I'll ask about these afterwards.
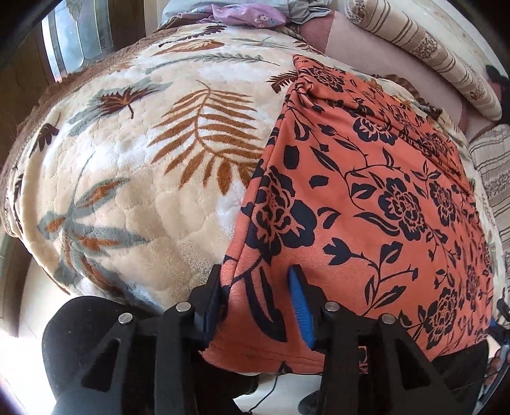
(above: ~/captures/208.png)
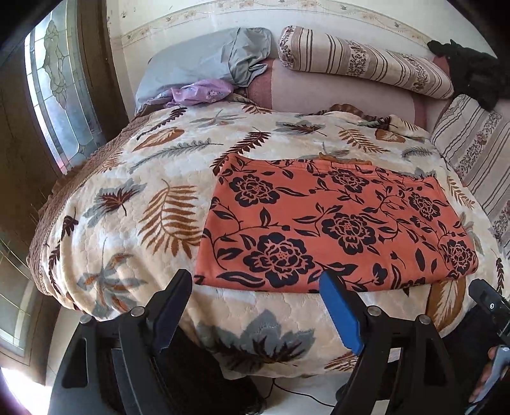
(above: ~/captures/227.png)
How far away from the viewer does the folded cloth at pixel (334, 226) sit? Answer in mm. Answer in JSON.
{"value_mm": 237}
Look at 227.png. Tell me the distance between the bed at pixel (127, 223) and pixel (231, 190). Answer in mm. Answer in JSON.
{"value_mm": 184}
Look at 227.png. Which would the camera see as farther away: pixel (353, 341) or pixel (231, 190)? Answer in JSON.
{"value": "pixel (231, 190)"}
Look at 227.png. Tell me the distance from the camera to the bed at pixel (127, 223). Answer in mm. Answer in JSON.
{"value_mm": 278}
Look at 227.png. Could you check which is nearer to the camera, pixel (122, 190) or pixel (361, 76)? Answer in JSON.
{"value": "pixel (122, 190)"}
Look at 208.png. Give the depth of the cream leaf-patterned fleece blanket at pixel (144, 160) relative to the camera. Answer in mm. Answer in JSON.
{"value_mm": 136}
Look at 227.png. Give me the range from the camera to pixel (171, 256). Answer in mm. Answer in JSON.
{"value_mm": 236}
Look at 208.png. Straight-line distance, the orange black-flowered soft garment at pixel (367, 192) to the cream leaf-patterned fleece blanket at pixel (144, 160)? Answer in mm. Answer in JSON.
{"value_mm": 193}
